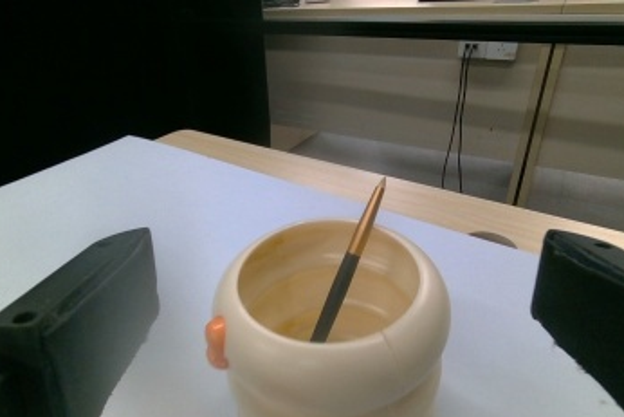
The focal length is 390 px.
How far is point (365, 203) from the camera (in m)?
0.40
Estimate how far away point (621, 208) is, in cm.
140.0
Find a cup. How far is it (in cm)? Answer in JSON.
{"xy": [352, 383], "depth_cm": 13.4}
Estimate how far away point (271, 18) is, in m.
1.24
